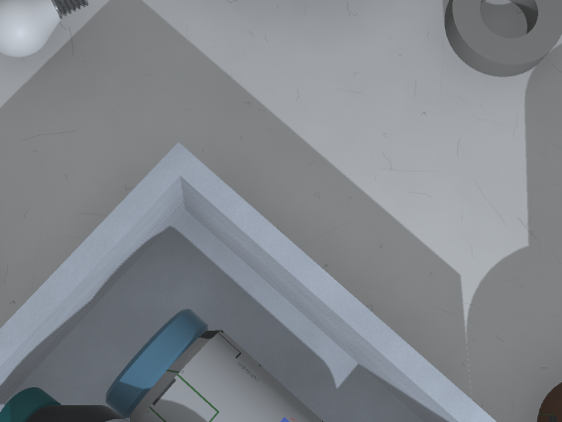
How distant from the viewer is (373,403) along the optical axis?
493 millimetres

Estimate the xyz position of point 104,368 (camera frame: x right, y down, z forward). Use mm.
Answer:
(-89, 79, 488)

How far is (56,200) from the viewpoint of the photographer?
50.7 centimetres

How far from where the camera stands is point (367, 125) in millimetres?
527

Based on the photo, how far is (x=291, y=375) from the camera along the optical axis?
1.617 feet

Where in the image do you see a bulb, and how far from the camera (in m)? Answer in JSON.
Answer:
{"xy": [28, 17], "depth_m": 0.493}

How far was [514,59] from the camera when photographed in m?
0.520

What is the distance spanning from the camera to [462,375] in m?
0.501

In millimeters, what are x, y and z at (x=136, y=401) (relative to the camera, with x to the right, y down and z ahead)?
(-65, 85, 433)

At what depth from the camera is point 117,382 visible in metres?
0.433

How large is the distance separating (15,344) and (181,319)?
0.245ft

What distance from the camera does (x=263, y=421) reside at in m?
0.427
